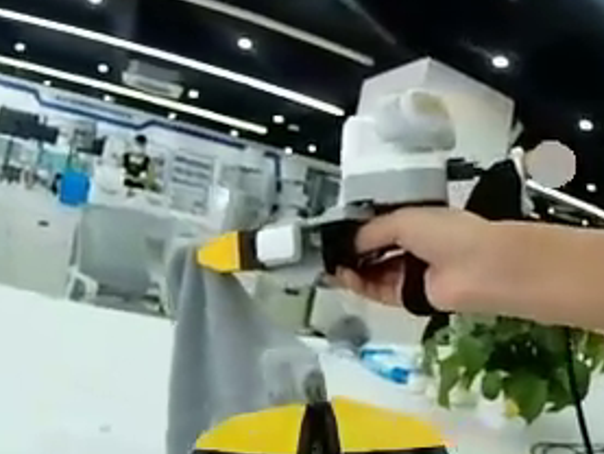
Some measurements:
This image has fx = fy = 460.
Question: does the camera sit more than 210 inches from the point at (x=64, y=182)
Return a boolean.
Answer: false

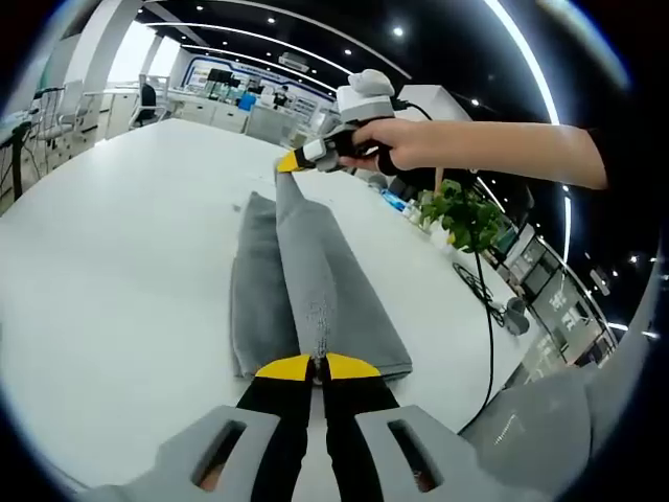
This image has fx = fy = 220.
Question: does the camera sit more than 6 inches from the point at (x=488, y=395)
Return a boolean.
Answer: true

